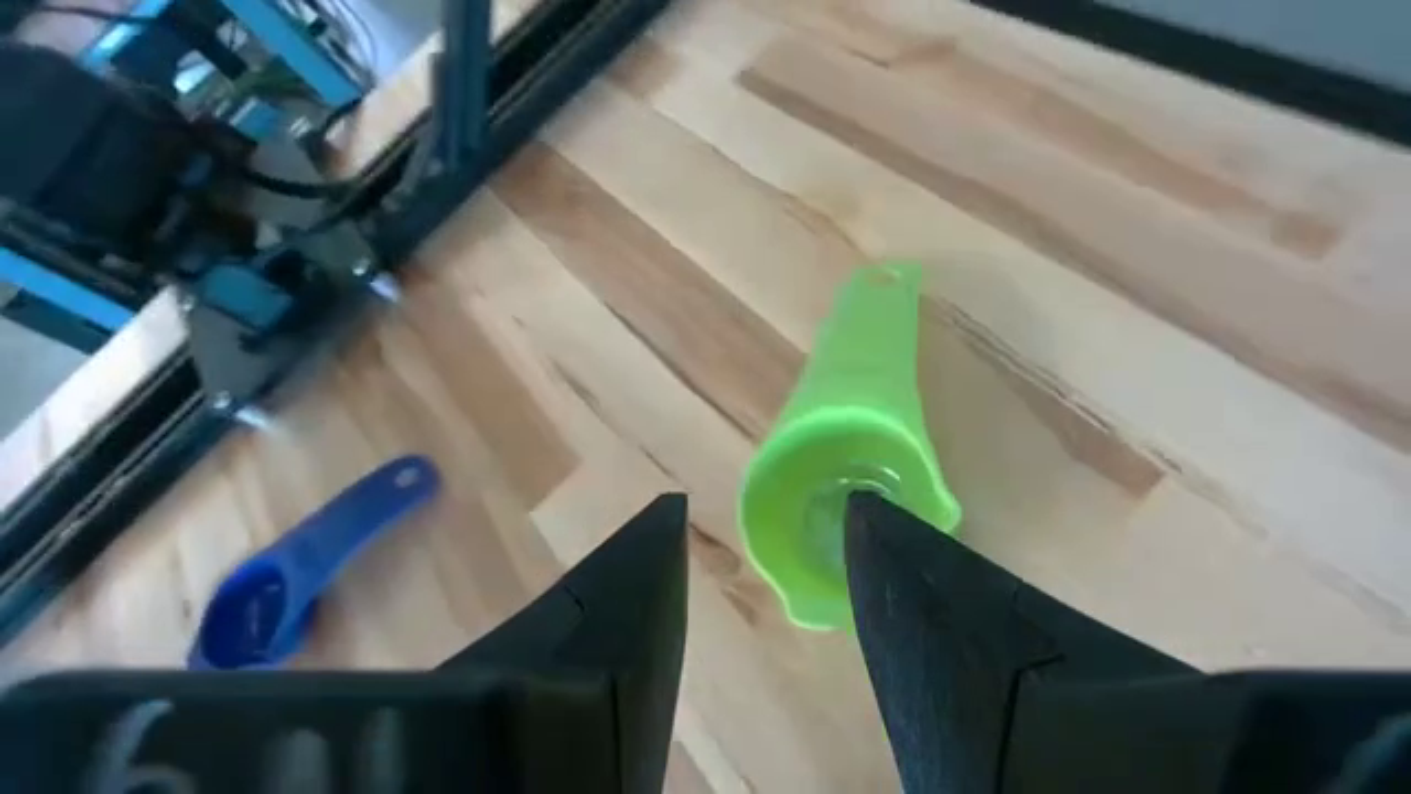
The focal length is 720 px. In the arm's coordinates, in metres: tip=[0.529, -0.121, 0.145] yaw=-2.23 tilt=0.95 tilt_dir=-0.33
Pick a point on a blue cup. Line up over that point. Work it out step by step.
Blue cup: at (311, 594)
Going straight down, the gripper lands at: (938, 675)
Error right in the picture ≈ -0.263 m
Error up in the picture ≈ 0.047 m
Picture right, in the arm's axes = (cos(yaw), sin(yaw)) = (cos(-2.23), sin(-2.23)) = (-0.612, -0.790)
Picture up, in the arm's axes = (-sin(yaw), cos(yaw)) = (0.790, -0.612)
Move = error right · picture right + error up · picture up = -0.263 · (-0.612, -0.790) + 0.047 · (0.790, -0.612) = (0.198, 0.179) m
Target = tip + move = (0.529, -0.121) + (0.198, 0.179) = (0.727, 0.058) m
Distance to move = √(0.198² + 0.179²) = 0.267 m
Already lined up (within 0.02 m)? 0.267 ≥ 0.02, so no
